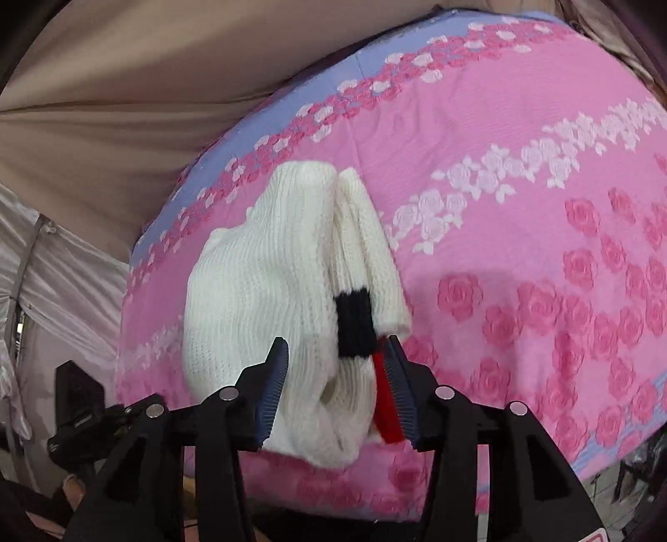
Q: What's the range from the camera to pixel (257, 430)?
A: 6.5 cm
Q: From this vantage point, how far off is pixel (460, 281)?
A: 18.6 cm
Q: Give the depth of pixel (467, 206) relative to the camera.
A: 19.9 cm
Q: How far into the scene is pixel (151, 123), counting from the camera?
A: 46.2 cm
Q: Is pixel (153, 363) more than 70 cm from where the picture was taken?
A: No
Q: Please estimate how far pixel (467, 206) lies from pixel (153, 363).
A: 59.0 cm
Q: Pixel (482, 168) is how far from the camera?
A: 19.9 cm
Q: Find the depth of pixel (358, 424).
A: 15.6 cm
